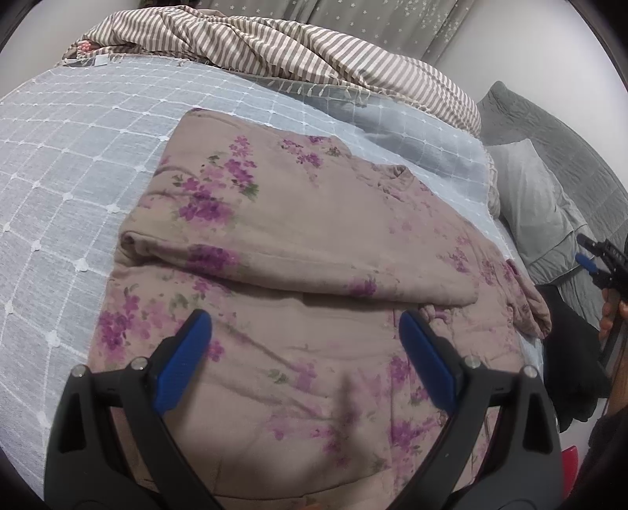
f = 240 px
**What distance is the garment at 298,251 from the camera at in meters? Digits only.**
0.171

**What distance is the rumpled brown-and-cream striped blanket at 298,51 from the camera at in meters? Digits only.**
0.470

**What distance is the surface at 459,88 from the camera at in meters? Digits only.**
0.649

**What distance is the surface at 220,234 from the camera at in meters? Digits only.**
0.150

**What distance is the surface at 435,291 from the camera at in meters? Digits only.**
0.216

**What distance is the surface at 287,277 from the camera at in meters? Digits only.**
0.159

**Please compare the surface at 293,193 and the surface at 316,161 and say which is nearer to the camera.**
surface at 293,193

